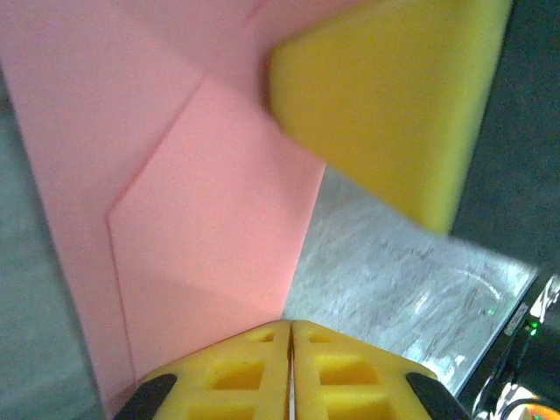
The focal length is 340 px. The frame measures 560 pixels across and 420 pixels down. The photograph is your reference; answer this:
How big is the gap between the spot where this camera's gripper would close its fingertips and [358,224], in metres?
0.04

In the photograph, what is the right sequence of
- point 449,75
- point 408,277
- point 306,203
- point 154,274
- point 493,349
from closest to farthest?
1. point 449,75
2. point 154,274
3. point 306,203
4. point 408,277
5. point 493,349

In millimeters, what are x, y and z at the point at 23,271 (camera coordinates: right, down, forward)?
(-38, 9, 49)

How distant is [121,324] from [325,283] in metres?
0.06

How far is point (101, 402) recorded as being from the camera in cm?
6.3

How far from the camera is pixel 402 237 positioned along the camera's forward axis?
12.5cm

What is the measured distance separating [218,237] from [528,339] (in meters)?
0.33

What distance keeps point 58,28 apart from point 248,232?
0.05m

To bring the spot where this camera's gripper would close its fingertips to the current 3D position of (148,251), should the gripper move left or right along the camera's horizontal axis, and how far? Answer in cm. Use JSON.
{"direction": "left", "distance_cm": 2.5}

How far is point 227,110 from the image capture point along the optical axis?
6.3 centimetres

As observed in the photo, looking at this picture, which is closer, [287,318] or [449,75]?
[449,75]

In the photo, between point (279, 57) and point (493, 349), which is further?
point (493, 349)

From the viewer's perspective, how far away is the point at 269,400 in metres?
0.06

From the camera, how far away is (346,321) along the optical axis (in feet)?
0.38

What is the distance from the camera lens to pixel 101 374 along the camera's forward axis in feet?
0.20

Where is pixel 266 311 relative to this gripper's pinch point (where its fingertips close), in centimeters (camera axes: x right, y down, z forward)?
(-0.6, -1.0, -0.8)

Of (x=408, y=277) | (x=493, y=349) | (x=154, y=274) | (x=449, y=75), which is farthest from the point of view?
(x=493, y=349)

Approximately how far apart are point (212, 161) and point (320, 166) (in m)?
0.03

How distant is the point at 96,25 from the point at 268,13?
1.20 inches

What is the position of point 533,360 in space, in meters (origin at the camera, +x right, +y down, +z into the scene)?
(0.209, 0.126, 0.284)

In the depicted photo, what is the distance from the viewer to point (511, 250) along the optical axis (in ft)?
0.16

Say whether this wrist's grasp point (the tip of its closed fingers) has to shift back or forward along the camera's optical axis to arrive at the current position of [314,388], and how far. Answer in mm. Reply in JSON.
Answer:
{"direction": "back", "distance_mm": 34}

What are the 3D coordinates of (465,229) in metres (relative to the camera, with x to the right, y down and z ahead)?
(0.026, 0.003, 0.049)

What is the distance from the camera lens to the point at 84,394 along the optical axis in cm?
6.0

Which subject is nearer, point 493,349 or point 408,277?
point 408,277

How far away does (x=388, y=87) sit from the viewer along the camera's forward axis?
0.151 ft
